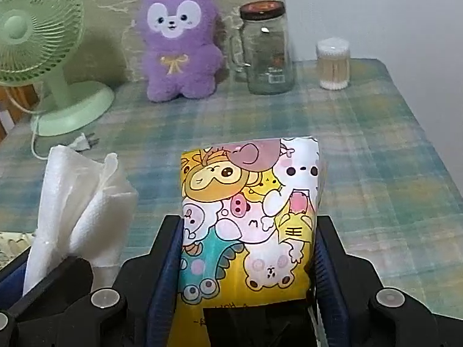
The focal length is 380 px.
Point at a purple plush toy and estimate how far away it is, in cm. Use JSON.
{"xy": [176, 21], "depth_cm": 57.9}
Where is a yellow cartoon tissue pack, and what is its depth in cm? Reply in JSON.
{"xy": [244, 297], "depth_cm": 9.5}
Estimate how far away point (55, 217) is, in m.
0.116
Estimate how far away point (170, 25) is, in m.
0.579
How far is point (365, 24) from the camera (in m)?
0.654
